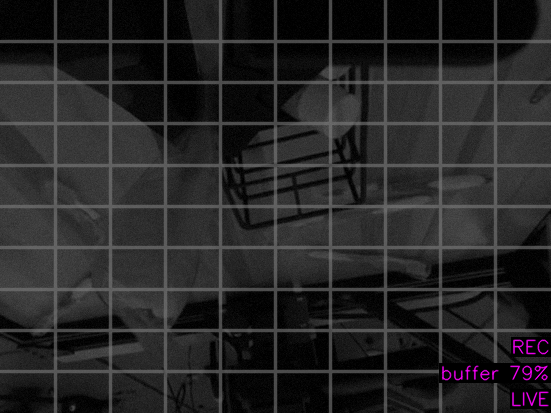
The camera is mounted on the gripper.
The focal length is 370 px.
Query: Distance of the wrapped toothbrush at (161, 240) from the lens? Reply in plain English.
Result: The wrapped toothbrush at (161, 240) appears at a camera distance of 0.072 metres.
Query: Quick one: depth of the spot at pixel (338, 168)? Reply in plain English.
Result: The depth at the spot at pixel (338, 168) is 0.347 metres.
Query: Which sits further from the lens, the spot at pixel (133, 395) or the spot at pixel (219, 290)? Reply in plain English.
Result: Comparing the spot at pixel (219, 290) with the spot at pixel (133, 395), the object at greater depth is the spot at pixel (133, 395).
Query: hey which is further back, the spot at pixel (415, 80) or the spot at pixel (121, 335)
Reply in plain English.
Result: Checking the spot at pixel (415, 80) against the spot at pixel (121, 335), the farther from the camera turns out to be the spot at pixel (121, 335).
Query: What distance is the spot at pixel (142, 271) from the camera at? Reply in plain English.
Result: The distance between the lens and the spot at pixel (142, 271) is 0.070 metres.
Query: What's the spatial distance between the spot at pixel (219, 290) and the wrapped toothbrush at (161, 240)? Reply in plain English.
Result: distance from the spot at pixel (219, 290) to the wrapped toothbrush at (161, 240) is roughly 0.460 metres
